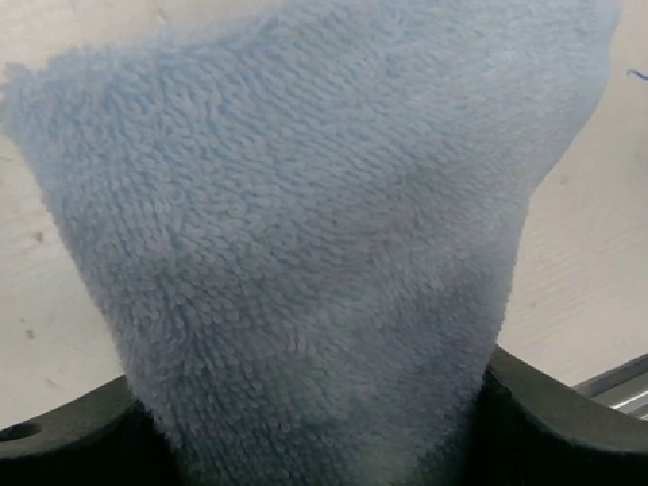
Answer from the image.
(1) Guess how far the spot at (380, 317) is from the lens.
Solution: About 0.086 m.
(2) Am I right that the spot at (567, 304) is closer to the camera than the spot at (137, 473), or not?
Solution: Nope
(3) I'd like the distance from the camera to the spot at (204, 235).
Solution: The depth is 0.074 m.
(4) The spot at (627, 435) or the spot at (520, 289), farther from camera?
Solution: Probably the spot at (520, 289).
